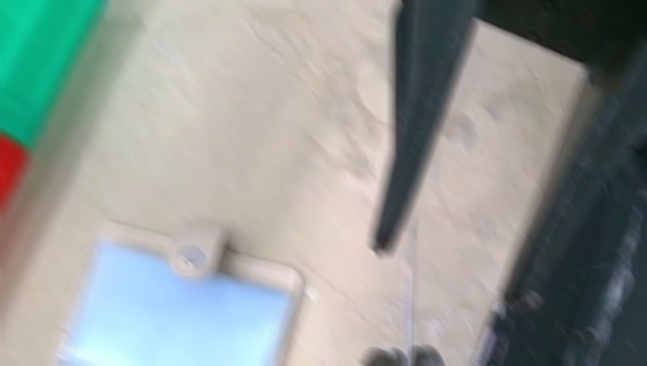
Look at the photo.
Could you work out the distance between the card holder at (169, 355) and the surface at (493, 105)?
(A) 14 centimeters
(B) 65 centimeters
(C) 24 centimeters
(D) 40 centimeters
(C)
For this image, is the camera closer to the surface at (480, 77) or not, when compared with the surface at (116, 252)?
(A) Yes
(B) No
(B)
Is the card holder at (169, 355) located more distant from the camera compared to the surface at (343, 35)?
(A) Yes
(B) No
(B)
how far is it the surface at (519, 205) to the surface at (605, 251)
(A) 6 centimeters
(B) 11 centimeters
(A)
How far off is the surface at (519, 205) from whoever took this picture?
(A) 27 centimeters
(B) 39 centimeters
(B)
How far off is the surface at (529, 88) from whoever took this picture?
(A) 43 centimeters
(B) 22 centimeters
(A)
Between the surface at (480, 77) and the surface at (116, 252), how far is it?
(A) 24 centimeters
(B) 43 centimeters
(A)
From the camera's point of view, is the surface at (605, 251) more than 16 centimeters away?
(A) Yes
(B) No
(A)
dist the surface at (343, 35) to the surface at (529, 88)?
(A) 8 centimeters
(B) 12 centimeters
(B)
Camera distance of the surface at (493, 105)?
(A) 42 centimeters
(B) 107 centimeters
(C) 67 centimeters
(A)
